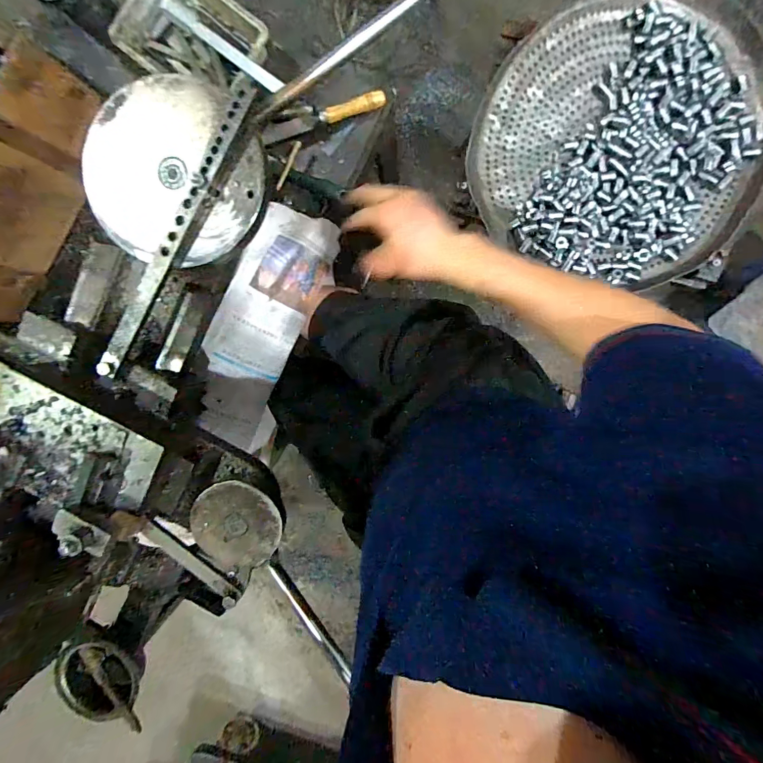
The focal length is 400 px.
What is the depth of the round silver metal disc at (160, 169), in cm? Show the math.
Edges: (184, 74), (184, 268)
True span ~ 20.1 cm
Apparent span = 268 - 74 = 194 px
Depth = focal length * true span / apparent span = 400 * 20.1 / 194 = 41.4 cm
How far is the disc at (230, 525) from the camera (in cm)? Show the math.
Edges: (189, 525), (283, 525)
True span ~ 10.2 cm
Apparent span = 283 - 189 = 94 px
Depth = focal length * true span / apparent span = 400 * 10.2 / 94 = 43.4 cm
